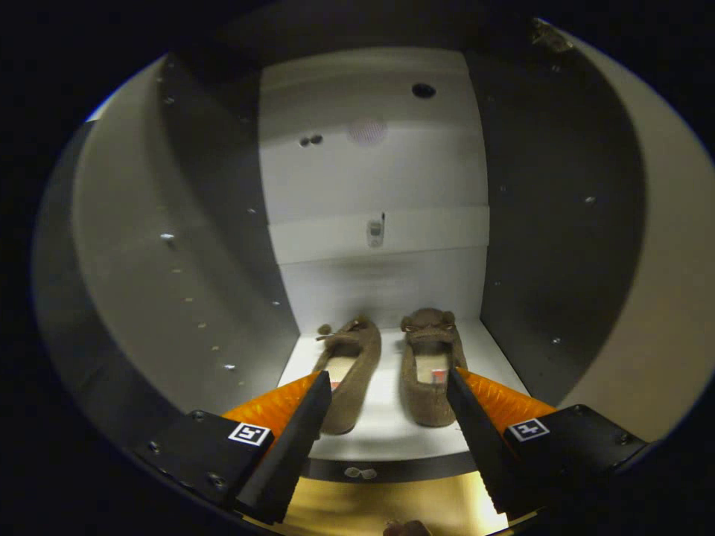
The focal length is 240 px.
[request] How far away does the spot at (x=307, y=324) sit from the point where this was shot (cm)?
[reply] 45.5
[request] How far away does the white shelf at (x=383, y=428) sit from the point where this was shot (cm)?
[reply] 21.6
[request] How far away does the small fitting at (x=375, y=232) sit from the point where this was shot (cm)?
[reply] 36.3
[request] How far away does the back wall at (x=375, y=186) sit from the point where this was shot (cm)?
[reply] 33.6
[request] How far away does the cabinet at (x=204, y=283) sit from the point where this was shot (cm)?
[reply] 21.9
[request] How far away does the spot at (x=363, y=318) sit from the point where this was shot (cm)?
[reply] 41.2
